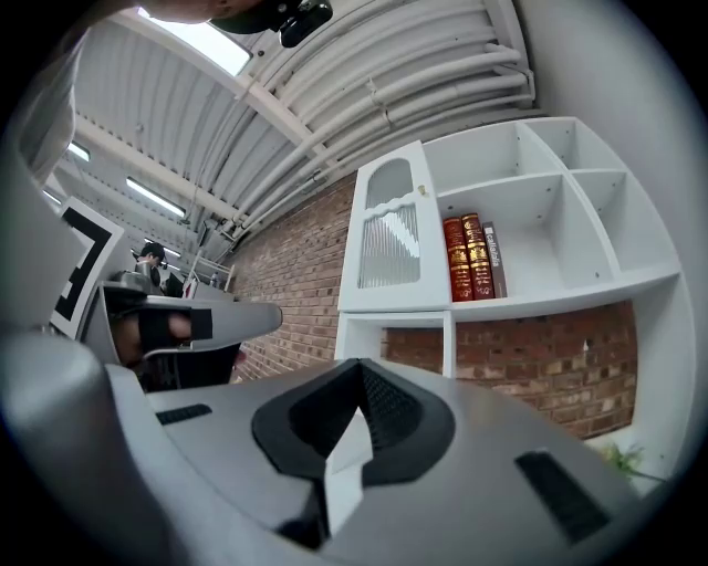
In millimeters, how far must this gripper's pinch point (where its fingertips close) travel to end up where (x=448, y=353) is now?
276

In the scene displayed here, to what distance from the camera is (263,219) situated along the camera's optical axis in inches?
82.91

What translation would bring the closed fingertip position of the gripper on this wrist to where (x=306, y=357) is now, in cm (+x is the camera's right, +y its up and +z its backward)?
(-30.0, -41.8, -81.0)

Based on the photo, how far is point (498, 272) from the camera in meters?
0.35

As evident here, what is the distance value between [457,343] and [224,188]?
3275 mm

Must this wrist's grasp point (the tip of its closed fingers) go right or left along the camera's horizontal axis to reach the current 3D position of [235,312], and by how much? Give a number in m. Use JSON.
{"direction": "left", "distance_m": 0.074}

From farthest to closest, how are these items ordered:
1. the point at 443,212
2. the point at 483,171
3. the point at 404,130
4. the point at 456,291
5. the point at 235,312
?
the point at 404,130, the point at 483,171, the point at 443,212, the point at 456,291, the point at 235,312

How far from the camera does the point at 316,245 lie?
123.3cm

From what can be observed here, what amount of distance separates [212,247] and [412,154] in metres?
4.64

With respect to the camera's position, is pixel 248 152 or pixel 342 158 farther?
pixel 248 152

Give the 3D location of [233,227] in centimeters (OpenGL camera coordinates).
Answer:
(-206.0, 85.0, -232.6)

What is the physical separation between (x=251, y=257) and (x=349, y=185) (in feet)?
5.83

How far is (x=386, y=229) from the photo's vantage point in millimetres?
475

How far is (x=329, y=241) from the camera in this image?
1.16 meters

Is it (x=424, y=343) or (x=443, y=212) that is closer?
(x=443, y=212)

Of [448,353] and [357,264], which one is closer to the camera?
[448,353]

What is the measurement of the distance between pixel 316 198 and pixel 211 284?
5.740 feet

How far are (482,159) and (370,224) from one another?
0.56 metres

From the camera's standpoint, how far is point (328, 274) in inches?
41.01

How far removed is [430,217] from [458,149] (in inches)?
16.47

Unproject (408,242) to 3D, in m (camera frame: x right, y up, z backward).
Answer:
(0.129, 0.093, -0.417)

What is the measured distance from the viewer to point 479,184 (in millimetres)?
361

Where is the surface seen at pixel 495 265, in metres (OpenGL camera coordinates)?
(0.346, 0.032, -0.356)

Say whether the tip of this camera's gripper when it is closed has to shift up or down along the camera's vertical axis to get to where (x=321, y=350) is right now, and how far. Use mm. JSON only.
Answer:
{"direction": "down", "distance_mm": 347}

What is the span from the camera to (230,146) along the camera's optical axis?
135.2 cm

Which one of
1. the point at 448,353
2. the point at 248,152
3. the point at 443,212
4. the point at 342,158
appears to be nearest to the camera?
the point at 448,353

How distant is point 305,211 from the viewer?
1.59m
